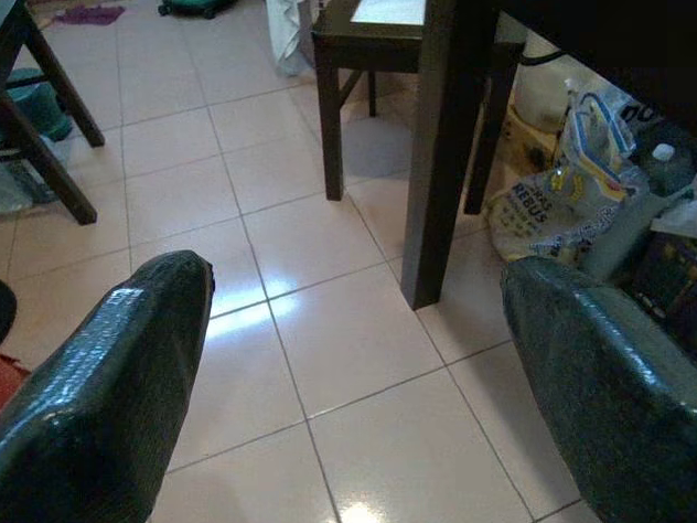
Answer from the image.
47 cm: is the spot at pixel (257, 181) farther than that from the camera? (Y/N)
Y
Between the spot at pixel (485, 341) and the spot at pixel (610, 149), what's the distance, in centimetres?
39.9
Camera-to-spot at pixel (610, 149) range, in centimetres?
72.8
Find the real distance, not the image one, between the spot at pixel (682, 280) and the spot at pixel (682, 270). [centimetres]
1.9
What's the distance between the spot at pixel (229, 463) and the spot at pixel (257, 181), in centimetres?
68.9
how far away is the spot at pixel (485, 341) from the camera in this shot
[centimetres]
86.2
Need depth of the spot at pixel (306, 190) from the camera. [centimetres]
113.4
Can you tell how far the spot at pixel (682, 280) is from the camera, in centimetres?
78.4
